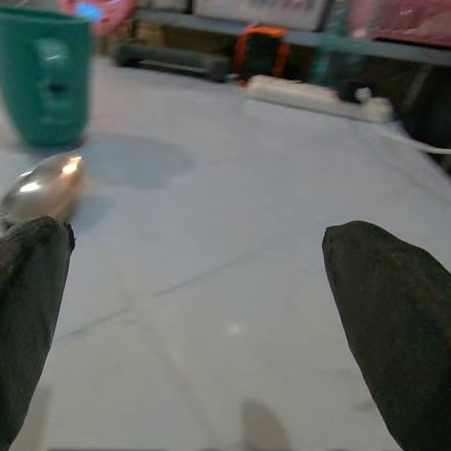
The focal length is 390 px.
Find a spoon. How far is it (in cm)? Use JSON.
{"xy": [44, 186], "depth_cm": 20.6}
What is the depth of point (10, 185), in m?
0.240
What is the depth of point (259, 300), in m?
0.179
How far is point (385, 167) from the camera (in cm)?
36.3
